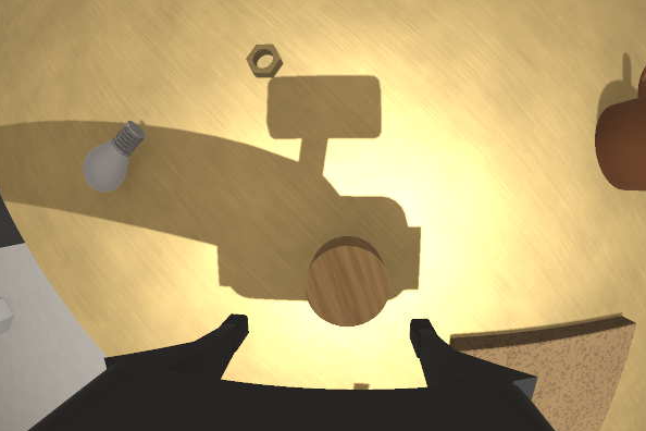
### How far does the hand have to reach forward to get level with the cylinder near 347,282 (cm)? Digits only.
2.2

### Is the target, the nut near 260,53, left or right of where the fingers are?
left

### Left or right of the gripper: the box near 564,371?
right

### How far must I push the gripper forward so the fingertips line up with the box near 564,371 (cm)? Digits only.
3.7

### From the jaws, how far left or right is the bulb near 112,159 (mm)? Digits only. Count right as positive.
-140

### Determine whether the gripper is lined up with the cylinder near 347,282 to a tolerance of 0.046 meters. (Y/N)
Y.

